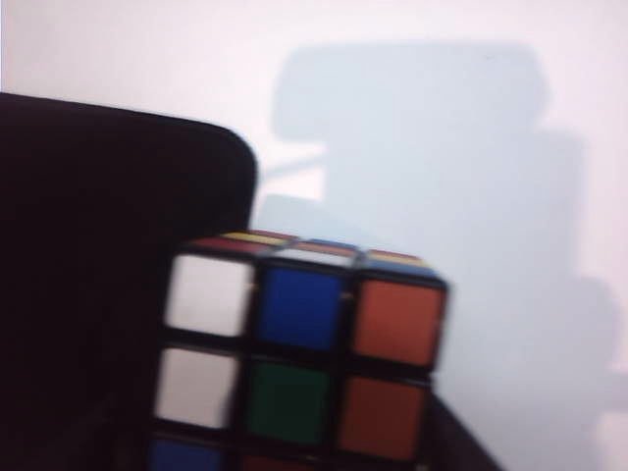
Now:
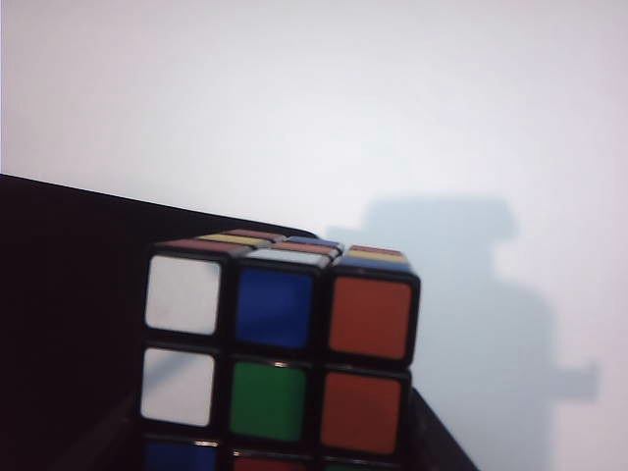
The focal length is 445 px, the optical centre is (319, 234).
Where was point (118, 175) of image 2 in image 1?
out of view
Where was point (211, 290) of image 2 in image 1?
moved
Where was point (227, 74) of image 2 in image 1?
out of view
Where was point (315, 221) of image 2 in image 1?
[237, 113]
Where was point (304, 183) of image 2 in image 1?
[212, 38]
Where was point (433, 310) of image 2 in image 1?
[456, 274]
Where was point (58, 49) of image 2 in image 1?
out of view
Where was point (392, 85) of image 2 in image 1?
out of view
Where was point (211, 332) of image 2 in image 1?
moved
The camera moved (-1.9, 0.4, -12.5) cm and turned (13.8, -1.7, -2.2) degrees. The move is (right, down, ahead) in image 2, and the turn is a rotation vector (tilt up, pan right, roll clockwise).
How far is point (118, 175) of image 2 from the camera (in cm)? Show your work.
Same point in image 1: out of view, so can't triangulate
Estimated depth ≈ 29.9 cm
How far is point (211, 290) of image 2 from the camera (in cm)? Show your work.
Same point in image 1: it moved, so can't triangulate
Estimated depth ≈ 9.0 cm
